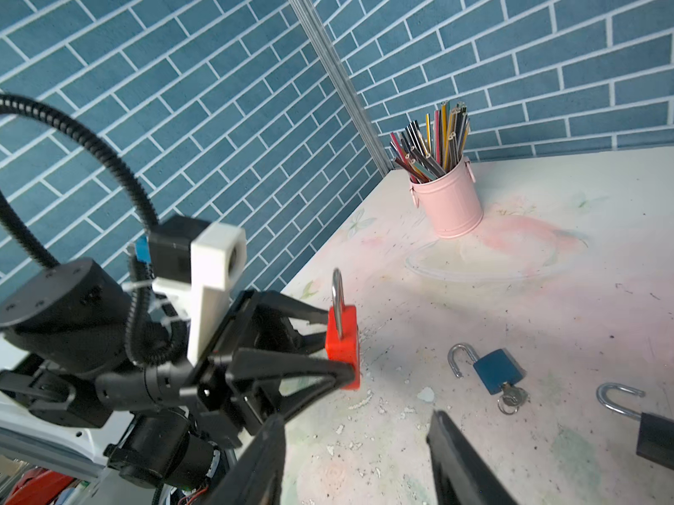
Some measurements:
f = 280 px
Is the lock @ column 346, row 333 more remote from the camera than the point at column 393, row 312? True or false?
False
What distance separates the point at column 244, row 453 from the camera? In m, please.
0.075m
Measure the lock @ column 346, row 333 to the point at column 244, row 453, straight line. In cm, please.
12.3cm
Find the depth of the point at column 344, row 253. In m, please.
0.685m
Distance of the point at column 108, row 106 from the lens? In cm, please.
57.9cm
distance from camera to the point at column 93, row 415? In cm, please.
23.9cm
